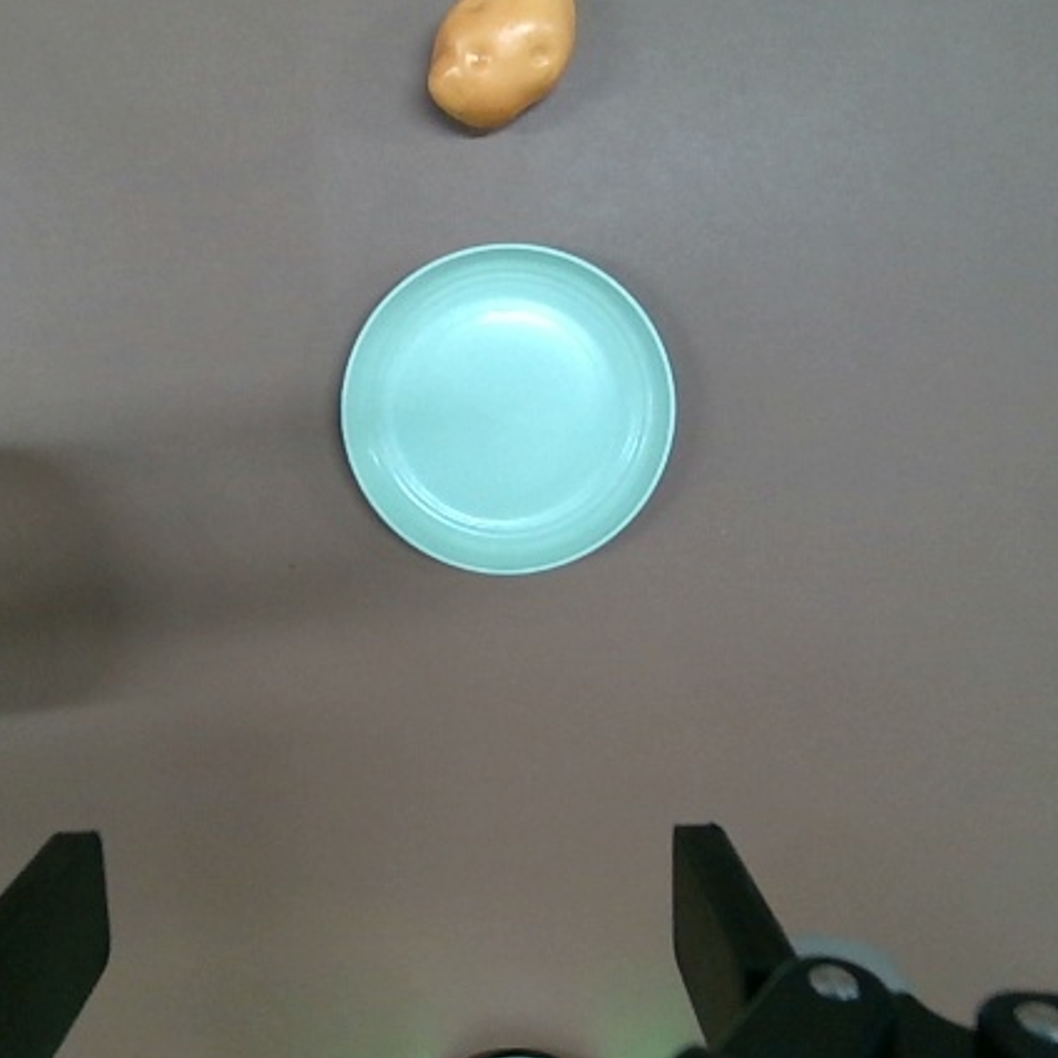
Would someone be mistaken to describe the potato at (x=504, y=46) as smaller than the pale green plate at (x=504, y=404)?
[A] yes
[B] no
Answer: B
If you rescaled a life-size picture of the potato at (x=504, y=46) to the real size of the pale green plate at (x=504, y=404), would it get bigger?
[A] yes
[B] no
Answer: A
